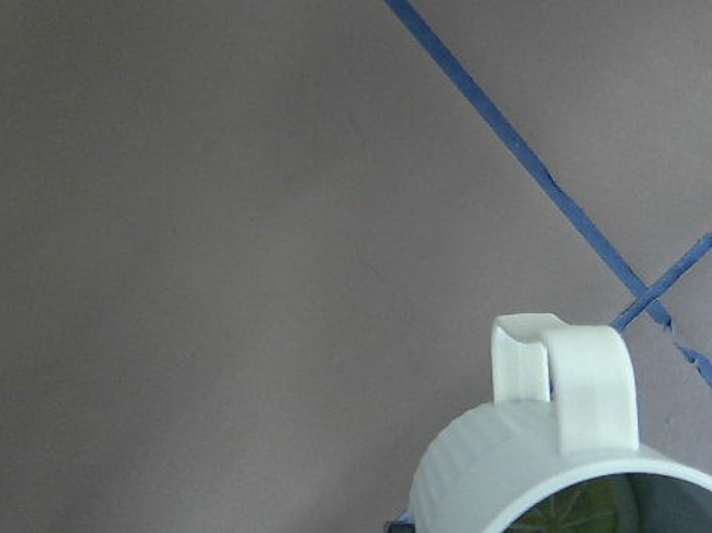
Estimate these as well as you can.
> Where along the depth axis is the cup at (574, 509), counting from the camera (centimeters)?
It's about 20.4 cm away.
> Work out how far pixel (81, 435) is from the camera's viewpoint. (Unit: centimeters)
I'd say 43.0 cm.
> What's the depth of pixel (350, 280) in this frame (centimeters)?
Pixel (350, 280) sits about 42.7 cm away.
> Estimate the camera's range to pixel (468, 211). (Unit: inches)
Around 16.7 in.
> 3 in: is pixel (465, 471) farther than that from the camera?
yes
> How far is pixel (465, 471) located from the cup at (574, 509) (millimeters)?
Estimated: 53 mm.
